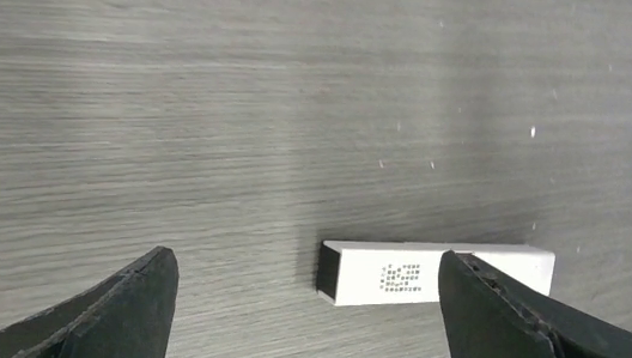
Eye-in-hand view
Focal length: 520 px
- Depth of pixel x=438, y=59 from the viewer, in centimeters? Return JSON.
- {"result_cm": 29.4}
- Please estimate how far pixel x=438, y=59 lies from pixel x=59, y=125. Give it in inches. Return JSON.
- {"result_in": 7.8}
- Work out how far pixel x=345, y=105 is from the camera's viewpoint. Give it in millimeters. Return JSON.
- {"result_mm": 272}
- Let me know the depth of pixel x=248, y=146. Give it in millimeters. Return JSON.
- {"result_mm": 253}
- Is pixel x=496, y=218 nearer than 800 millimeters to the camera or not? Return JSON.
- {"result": true}
